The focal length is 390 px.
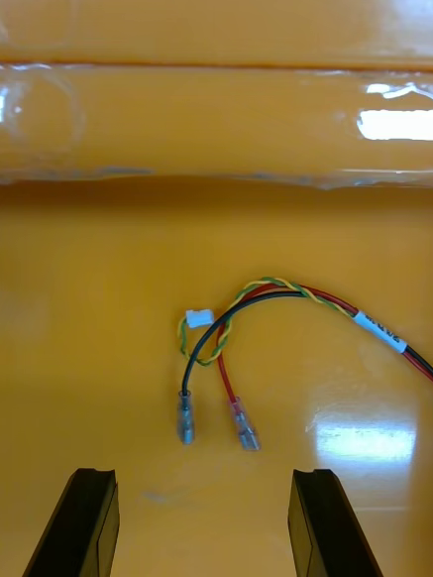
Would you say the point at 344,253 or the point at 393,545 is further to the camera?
the point at 393,545

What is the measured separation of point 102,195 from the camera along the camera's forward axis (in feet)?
0.403

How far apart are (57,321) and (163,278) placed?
0.041m

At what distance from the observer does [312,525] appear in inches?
3.28

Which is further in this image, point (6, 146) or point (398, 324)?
point (398, 324)

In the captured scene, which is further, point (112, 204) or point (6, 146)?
point (112, 204)

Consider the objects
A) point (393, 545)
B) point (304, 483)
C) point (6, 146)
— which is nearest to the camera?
point (6, 146)

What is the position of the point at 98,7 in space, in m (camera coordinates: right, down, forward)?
(-0.016, -0.037, 0.051)

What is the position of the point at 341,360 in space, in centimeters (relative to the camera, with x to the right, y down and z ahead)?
(4.6, 2.6, 14.5)

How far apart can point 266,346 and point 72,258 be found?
0.242 ft

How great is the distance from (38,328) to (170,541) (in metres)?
0.111

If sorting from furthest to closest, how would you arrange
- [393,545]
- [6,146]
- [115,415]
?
[393,545], [115,415], [6,146]

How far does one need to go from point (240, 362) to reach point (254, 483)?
0.186 feet

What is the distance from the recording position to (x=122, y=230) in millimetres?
126

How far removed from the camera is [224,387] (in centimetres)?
14.6

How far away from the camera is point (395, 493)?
0.166 meters

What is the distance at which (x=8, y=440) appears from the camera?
150mm

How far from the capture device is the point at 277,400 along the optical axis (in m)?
0.149

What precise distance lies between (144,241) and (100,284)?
0.070 feet

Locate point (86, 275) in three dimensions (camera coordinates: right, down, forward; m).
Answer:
(-0.044, -0.004, 0.130)

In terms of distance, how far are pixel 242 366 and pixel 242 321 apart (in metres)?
0.018

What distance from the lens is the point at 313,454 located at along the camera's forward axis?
158mm

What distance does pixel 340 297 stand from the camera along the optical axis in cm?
13.7
